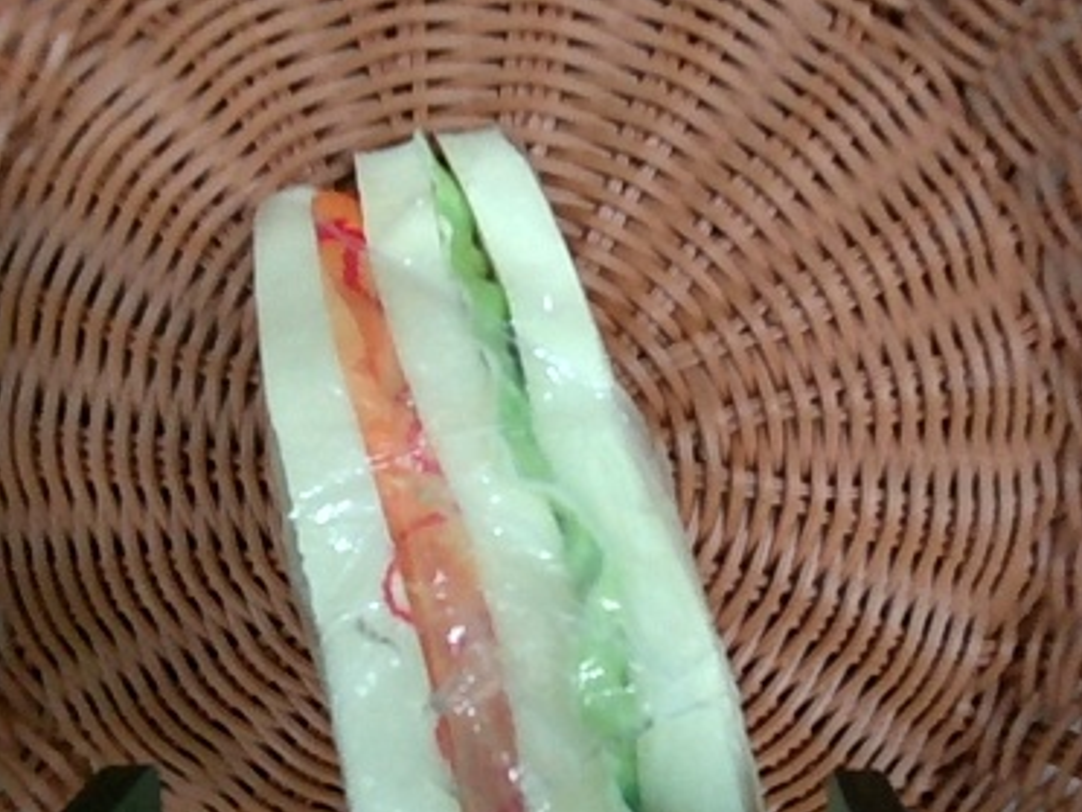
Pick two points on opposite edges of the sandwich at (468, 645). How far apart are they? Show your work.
Actual size ≈ 5.0 cm
Edge pixels: (327, 677), (701, 595)
Apparent size = √((701 − 327)² + (677 − 595)²) = 383 px
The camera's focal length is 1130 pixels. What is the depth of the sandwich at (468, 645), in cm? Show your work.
Distance from the camera = focal length × actual size ÷ apparent size = 1130 × 5.0 ÷ 383 = 14.8 cm
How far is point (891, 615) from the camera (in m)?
0.22
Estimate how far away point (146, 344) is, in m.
0.22
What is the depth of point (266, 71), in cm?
20.7
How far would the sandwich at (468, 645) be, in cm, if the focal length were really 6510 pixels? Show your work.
Distance from the camera = focal length × actual size ÷ apparent size = 6510 × 5.0 ÷ 383 = 85.0 cm
